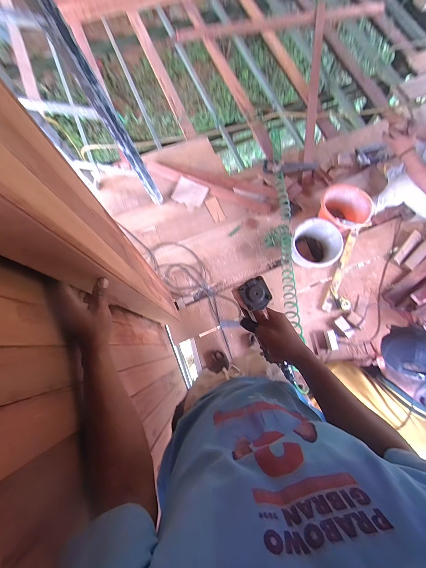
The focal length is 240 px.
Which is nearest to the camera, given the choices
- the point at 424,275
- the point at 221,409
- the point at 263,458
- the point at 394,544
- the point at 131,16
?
the point at 394,544

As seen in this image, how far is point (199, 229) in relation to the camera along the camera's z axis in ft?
5.034

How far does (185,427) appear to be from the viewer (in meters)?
0.416

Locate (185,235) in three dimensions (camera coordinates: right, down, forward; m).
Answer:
(-0.178, -0.314, 1.535)

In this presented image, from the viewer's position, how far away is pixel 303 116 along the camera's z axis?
63.32 inches

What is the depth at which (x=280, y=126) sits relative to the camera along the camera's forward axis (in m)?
1.766

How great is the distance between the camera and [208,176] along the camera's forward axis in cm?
160.5

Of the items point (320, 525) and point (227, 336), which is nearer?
point (320, 525)

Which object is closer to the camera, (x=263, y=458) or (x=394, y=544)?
(x=394, y=544)

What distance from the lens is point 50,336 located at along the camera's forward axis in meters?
0.359

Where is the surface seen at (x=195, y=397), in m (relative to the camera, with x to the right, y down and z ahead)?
(-0.042, 0.268, 0.557)

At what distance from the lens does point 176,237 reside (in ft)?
5.050

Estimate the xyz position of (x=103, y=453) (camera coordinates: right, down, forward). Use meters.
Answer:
(-0.151, 0.233, 0.324)

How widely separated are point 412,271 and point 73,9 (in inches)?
119.57

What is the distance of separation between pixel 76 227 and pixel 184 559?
0.373 metres

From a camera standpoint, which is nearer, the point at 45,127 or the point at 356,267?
the point at 45,127

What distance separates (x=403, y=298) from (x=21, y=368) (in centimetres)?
170.9

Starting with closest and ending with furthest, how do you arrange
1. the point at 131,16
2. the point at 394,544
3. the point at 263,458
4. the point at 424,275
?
the point at 394,544
the point at 263,458
the point at 424,275
the point at 131,16

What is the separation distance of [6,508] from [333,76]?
9.115ft

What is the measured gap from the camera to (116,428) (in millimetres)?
350

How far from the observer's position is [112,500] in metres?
0.294

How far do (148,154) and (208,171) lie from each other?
1.505ft

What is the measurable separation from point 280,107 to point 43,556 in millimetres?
2280
